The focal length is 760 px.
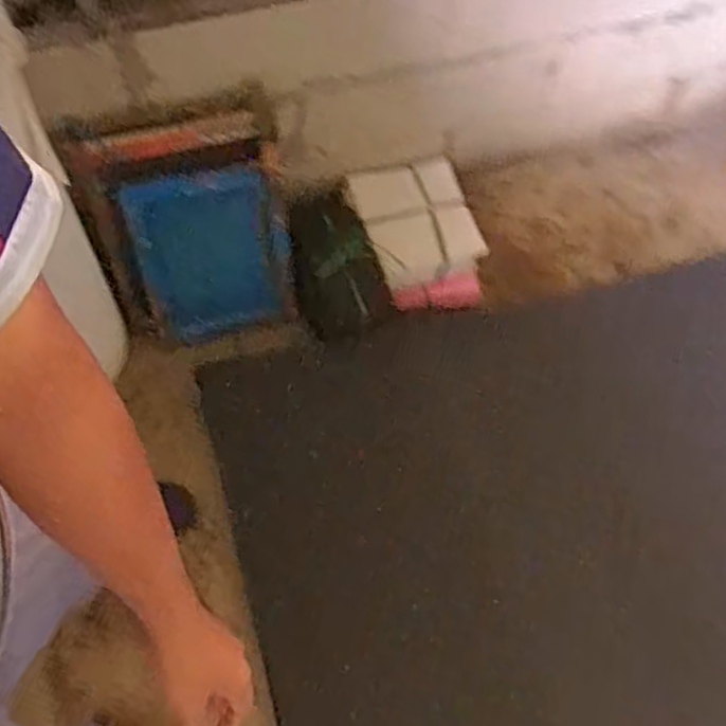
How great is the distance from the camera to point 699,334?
5.472ft

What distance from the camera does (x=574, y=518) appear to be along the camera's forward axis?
1.706 meters

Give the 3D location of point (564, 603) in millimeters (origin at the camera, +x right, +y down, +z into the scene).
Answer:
(444, 531, 1681)

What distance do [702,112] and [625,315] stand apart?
556mm

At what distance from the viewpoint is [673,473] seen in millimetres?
1690

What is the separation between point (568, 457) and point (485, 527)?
24.9 centimetres

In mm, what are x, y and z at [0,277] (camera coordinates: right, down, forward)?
(-174, -41, 366)

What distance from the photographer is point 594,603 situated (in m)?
1.668

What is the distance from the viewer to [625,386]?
1.717m

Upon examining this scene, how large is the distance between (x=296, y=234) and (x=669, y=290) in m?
0.847

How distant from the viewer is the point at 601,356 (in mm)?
1738

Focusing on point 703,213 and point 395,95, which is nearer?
point 395,95

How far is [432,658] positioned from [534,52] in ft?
4.275

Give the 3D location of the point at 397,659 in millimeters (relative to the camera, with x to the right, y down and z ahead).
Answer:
(77, 662, 1701)

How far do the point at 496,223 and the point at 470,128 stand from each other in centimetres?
23.7

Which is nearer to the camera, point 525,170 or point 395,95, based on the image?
point 395,95

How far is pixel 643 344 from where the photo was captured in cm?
170.7

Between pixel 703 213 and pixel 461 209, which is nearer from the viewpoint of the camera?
pixel 461 209

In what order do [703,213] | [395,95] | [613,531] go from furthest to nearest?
[703,213]
[613,531]
[395,95]

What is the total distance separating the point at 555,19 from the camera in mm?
1396

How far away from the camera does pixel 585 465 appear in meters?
1.718

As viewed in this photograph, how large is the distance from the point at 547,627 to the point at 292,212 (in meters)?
1.045

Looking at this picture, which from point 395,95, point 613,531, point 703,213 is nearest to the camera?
point 395,95
